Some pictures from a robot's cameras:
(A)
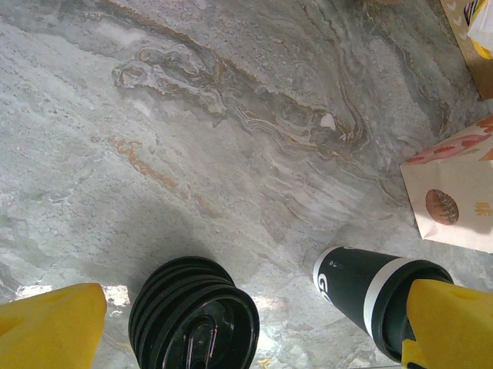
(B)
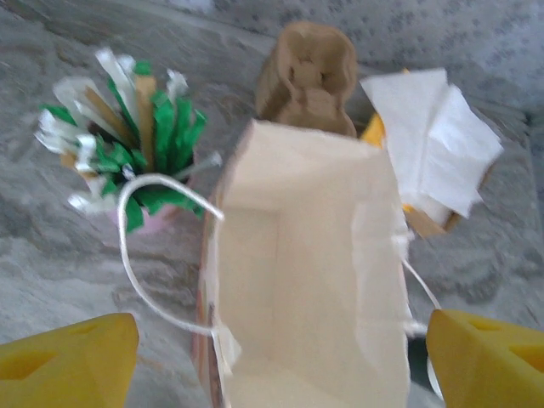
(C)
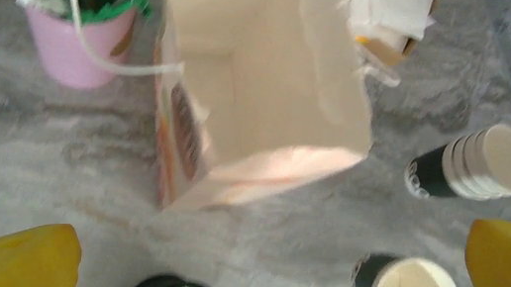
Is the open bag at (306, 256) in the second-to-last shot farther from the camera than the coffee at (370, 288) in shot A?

Yes.

